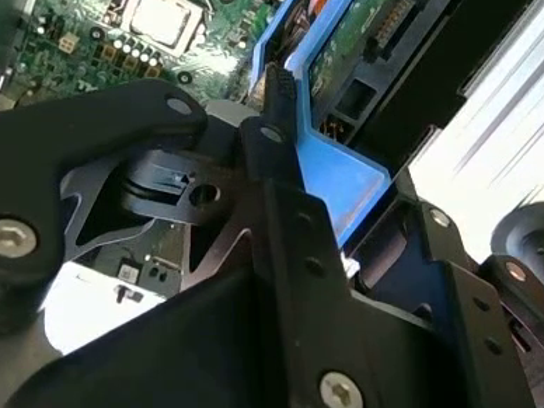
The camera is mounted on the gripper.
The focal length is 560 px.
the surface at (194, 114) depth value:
10.8 centimetres
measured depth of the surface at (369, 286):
12.9 centimetres
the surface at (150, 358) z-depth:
6.6 centimetres
